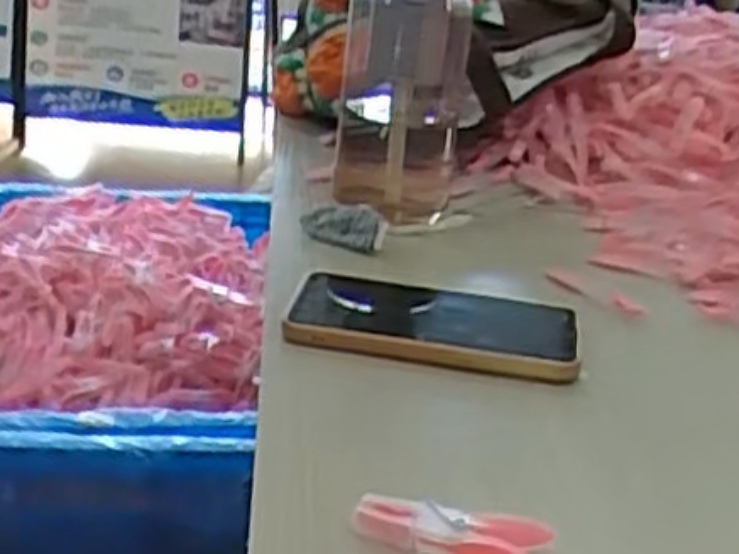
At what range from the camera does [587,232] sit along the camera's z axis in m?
0.765

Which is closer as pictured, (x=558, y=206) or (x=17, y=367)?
(x=558, y=206)

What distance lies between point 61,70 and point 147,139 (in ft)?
0.857

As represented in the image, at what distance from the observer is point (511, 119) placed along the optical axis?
0.865 m

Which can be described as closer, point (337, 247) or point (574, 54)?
point (337, 247)

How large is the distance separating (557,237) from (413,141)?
0.119 m

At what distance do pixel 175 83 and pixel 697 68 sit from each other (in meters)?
2.100

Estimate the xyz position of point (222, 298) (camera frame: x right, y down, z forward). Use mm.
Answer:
(-172, 25, 1323)

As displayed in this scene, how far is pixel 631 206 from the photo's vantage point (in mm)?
803

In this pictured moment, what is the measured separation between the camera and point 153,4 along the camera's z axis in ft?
9.200

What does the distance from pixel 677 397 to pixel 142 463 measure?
25.03 inches

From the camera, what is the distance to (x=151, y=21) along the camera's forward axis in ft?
9.221

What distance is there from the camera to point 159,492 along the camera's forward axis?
3.543 ft

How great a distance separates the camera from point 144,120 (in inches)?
111.08

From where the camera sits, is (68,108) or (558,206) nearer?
(558,206)

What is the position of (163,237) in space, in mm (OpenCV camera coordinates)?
(-264, -51, 1452)

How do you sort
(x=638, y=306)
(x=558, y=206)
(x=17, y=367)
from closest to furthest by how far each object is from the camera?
(x=638, y=306)
(x=558, y=206)
(x=17, y=367)

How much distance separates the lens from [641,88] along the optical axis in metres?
0.932

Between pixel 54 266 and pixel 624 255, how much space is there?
2.648 ft

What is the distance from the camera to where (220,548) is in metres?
1.091

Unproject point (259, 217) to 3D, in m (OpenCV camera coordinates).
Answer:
(-0.158, -0.087, 1.622)

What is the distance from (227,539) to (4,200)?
659mm

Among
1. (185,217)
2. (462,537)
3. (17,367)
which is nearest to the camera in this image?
(462,537)
